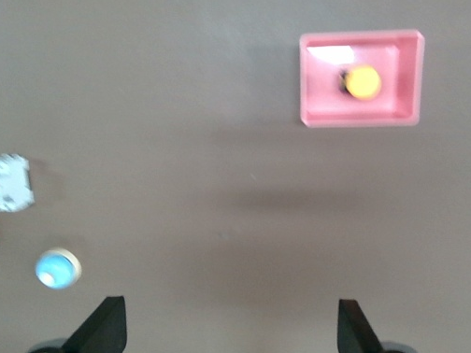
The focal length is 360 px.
From the lens, the pink box is about 50.0 centimeters away.
The real width of the pink box is roughly 15.8 centimeters.
The breadth of the yellow button is about 4.3 centimeters.
The yellow button has a depth from the camera of 43.3 centimeters.
